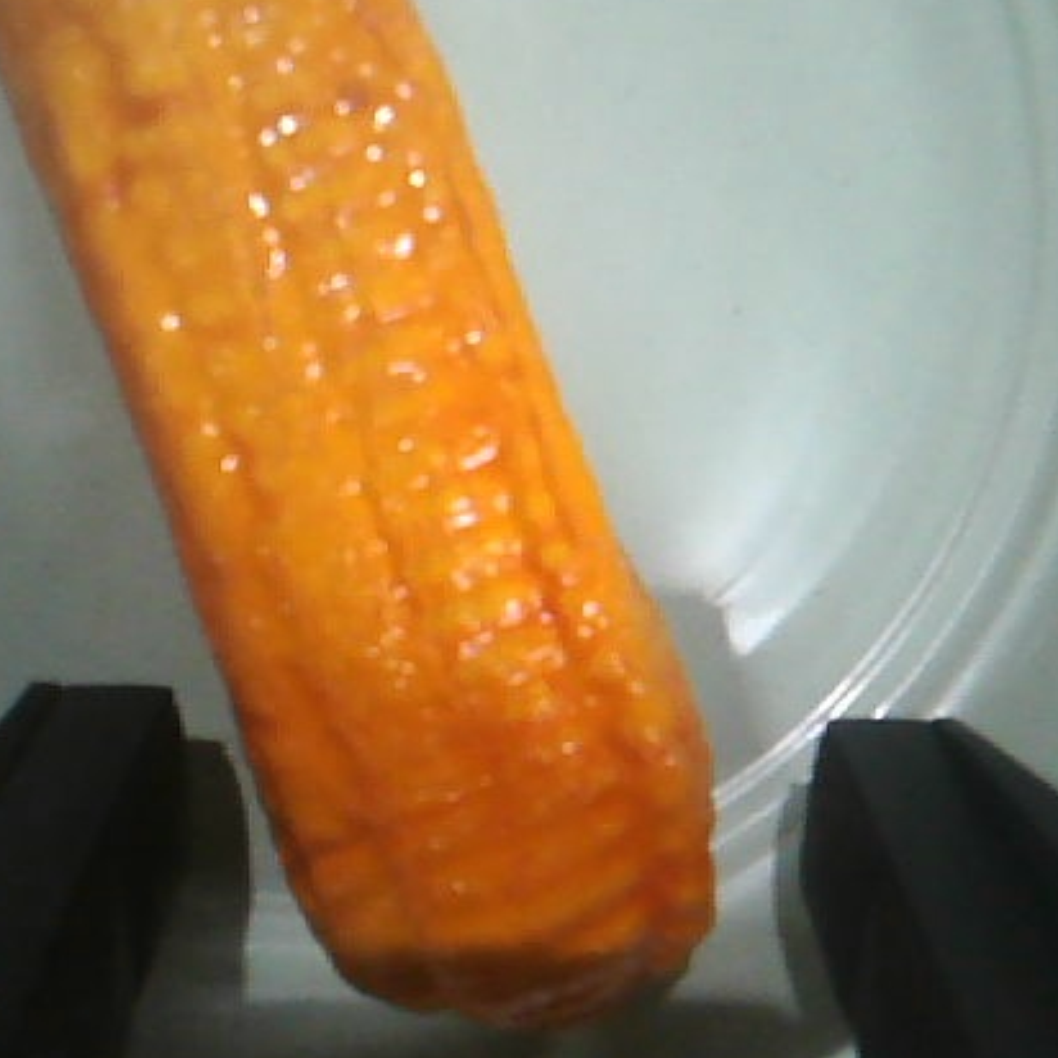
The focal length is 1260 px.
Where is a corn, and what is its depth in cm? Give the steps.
Location: (453, 671)
Edges: (171, 515), (550, 379)
Size in pixels = √((550 - 171)² + (515 - 379)²) = 403 px
Physical size ≈ 3.3 cm
Depth = focal length · physical size / size in pixels = 1260 · 3.3 / 403 = 10.3 cm
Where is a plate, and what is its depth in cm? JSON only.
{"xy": [915, 250], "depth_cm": 14.7}
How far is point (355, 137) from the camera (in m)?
0.100
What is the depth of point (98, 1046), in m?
0.089
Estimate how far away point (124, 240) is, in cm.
9.8
